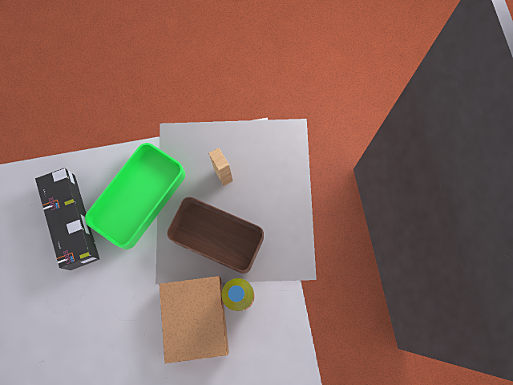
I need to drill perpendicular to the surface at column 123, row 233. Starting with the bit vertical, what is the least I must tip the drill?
roughly 0°

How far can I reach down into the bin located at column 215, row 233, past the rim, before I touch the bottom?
roughly 6 centimetres

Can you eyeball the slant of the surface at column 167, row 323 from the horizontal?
roughly 0°

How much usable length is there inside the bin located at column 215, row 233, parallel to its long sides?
roughly 19 centimetres

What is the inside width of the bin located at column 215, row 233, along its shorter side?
roughly 10 centimetres

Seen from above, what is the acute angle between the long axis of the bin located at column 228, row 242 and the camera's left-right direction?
roughly 24°

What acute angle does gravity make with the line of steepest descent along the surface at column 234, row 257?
roughly 90°

